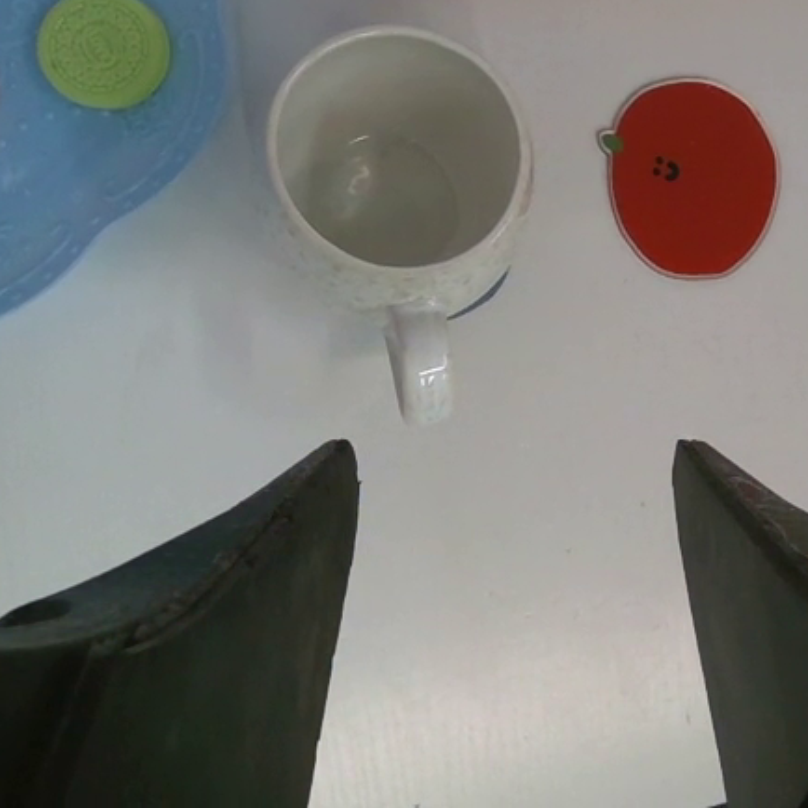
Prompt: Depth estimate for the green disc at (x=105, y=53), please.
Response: 29.2 cm

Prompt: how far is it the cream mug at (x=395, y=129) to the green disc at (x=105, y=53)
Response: 10.8 cm

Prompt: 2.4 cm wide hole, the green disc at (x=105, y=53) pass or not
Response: no

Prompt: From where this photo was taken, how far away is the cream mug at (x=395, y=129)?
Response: 30.8 cm

